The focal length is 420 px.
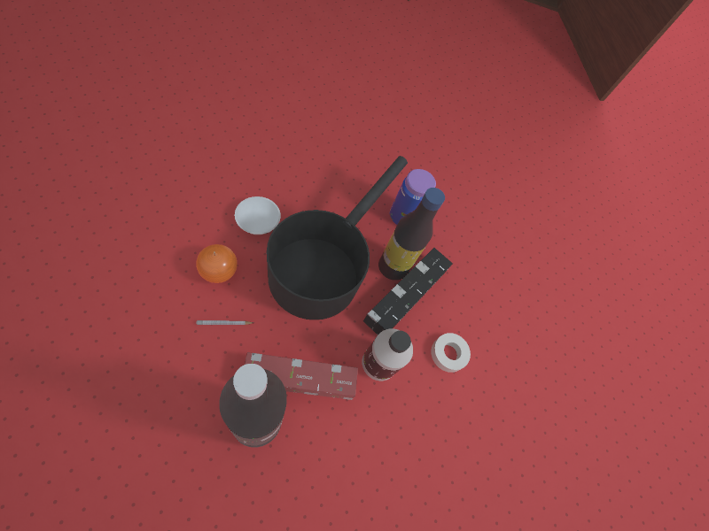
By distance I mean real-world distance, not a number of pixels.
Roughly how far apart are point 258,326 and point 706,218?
1109 mm

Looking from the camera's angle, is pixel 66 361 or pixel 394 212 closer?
pixel 66 361

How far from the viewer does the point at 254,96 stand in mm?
949

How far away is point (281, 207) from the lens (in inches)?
32.69

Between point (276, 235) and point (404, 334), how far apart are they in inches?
10.83

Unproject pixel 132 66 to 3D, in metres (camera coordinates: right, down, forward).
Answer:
(-0.486, -0.435, 0.923)

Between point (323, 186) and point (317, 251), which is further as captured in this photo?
point (323, 186)

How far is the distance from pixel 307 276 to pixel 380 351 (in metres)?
0.217

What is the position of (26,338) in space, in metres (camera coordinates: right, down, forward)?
(-0.499, 0.111, 0.641)

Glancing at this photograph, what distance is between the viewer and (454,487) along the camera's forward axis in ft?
2.159

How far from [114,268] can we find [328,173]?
44.1 cm

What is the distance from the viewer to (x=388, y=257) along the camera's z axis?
754 millimetres

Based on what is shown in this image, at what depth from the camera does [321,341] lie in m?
0.724

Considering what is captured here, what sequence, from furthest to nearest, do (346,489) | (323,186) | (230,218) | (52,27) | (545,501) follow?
(52,27)
(323,186)
(230,218)
(545,501)
(346,489)

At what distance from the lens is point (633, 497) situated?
70.2cm

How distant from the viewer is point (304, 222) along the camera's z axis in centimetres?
75.0

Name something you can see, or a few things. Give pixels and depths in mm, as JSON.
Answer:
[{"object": "box", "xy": [309, 375], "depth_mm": 658}, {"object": "bottle", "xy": [387, 354], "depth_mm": 623}, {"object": "jar", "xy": [411, 193], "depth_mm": 767}]

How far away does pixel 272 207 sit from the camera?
0.808 meters
